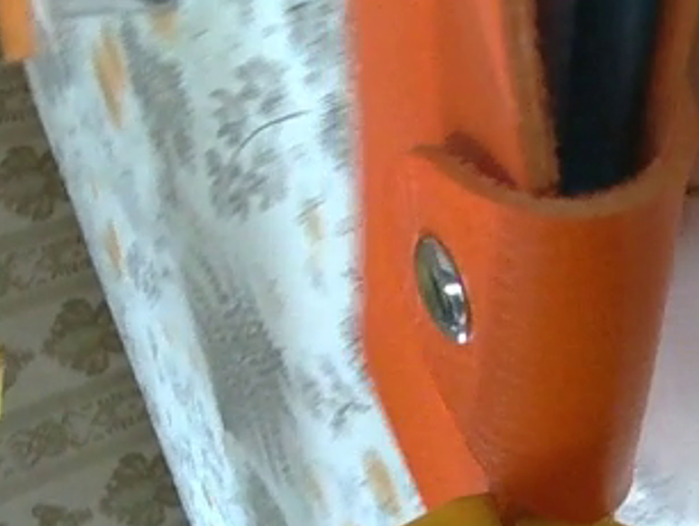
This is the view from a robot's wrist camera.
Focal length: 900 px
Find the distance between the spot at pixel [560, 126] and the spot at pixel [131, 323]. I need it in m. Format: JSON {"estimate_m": 0.602}
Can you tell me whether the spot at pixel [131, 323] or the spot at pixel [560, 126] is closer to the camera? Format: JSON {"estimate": "spot at pixel [560, 126]"}
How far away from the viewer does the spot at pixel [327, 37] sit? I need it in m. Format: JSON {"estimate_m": 0.166}
